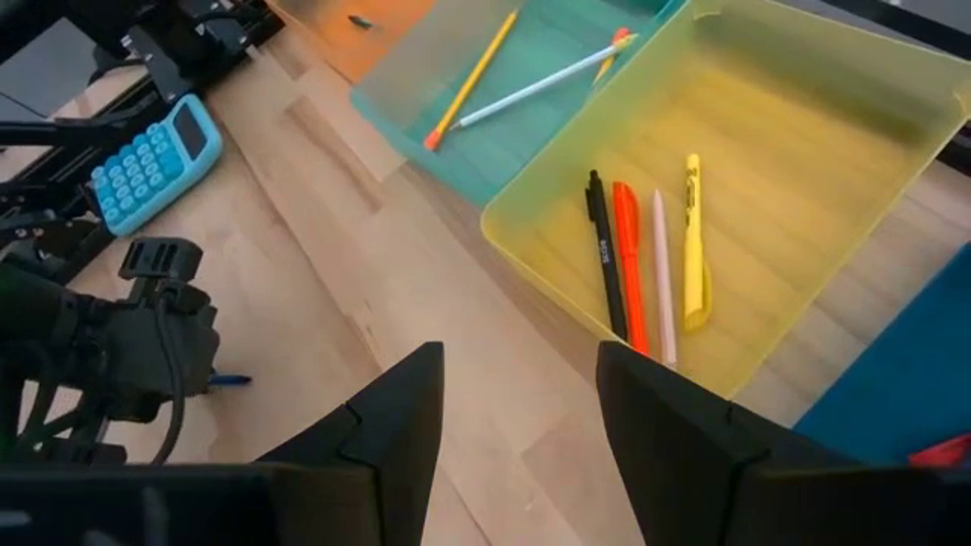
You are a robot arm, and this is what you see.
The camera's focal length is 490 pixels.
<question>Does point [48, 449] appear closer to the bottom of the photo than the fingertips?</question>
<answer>Yes</answer>
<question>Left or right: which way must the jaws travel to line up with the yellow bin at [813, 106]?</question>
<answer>Right</answer>
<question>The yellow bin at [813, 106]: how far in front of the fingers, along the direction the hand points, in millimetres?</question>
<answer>About 293 mm</answer>
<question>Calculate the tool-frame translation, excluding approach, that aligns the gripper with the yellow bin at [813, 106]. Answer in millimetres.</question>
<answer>Right by 237 mm / up by 45 mm</answer>
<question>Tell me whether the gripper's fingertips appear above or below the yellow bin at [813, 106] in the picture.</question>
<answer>Below</answer>
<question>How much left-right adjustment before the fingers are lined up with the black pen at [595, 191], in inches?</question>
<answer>Right by 3.0 in</answer>
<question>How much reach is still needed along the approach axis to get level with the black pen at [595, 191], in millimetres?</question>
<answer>About 287 mm</answer>
